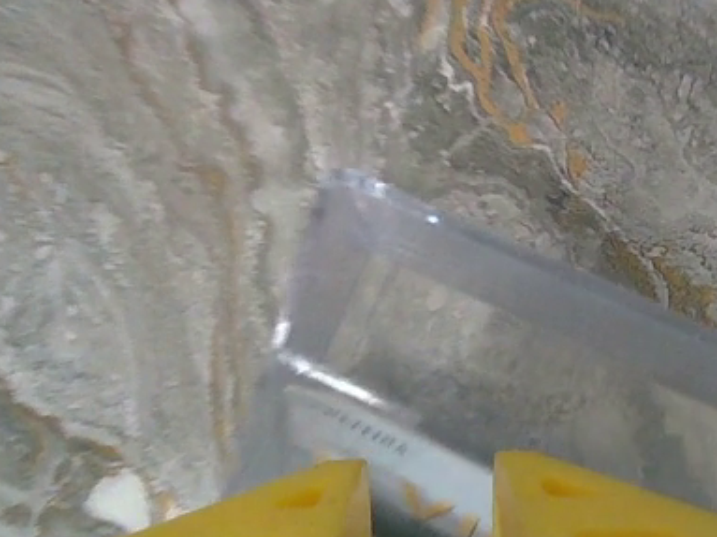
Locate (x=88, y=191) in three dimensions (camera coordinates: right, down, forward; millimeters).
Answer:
(-73, -21, 204)

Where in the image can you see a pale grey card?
[386, 459]

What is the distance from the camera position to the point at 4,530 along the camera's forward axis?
21.9 cm

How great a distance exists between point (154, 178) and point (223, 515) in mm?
135

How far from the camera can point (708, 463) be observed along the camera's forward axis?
159 millimetres

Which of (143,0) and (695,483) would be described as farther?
(143,0)

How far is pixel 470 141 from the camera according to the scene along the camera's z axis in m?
0.170

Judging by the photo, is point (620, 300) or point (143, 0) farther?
point (143, 0)

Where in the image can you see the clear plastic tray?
(628, 328)

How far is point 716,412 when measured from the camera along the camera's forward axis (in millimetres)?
157

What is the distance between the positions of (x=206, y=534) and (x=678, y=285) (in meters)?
0.122

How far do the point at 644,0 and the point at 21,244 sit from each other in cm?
17.5

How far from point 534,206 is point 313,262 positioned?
0.185 ft

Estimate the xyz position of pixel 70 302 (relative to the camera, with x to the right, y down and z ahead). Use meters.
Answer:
(-0.078, 0.009, 0.208)

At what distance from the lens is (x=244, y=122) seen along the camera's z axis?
7.41 inches

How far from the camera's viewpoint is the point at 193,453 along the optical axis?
0.199m

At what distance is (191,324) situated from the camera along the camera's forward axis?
19.7 cm

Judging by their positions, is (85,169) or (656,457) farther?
(85,169)

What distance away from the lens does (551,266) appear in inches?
6.55
